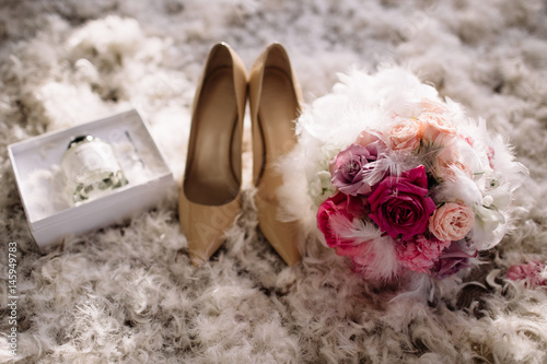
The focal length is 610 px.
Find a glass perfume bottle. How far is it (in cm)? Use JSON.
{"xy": [91, 168], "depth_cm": 57.0}
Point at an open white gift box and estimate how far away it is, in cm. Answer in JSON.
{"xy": [93, 211], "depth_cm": 57.6}
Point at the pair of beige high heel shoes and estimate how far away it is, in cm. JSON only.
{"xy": [227, 150], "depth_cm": 63.9}
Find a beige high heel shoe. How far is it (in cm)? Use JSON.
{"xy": [274, 143], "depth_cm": 63.5}
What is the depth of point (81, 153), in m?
0.574
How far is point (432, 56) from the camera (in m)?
0.716
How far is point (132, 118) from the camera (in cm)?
64.2
